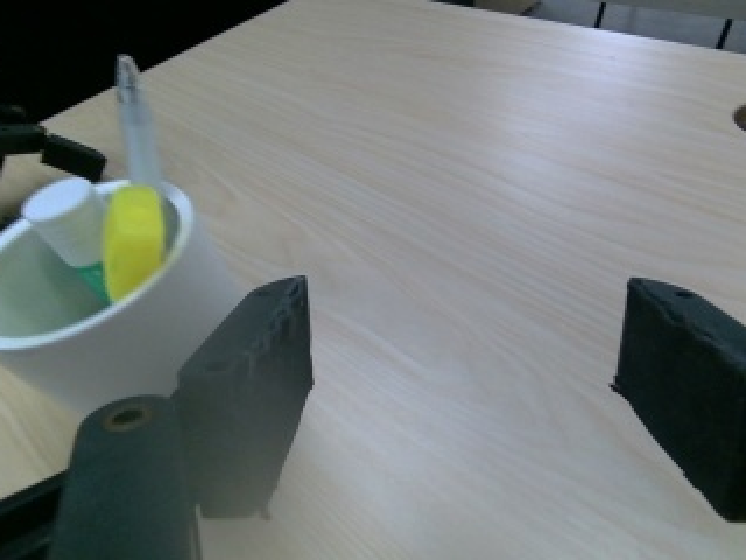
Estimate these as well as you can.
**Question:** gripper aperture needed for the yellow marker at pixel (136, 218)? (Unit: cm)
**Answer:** 2 cm

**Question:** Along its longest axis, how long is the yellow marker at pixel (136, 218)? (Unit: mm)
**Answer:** 34 mm

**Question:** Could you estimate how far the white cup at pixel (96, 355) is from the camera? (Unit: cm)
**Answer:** 16 cm

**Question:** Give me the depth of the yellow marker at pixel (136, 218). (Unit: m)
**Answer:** 0.16 m

